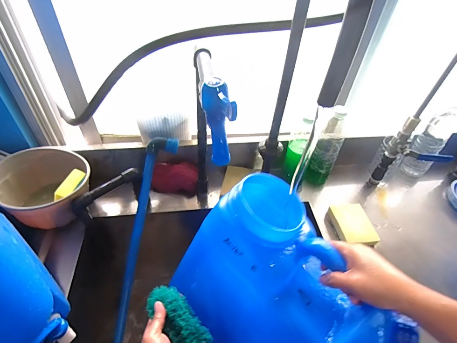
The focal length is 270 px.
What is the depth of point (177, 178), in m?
0.646
